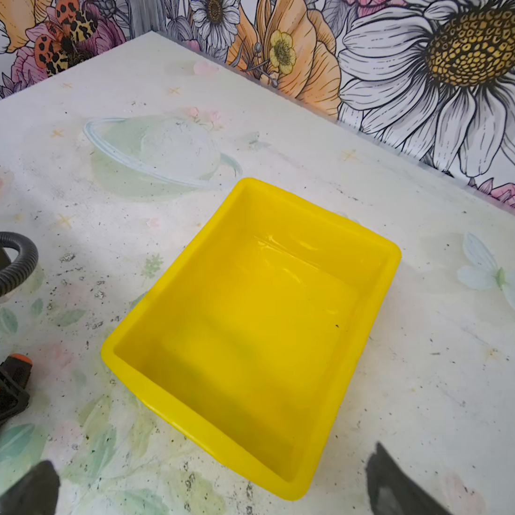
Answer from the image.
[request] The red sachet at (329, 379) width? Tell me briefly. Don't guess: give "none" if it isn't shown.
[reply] none
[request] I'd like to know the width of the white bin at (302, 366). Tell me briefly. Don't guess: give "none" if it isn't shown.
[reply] none
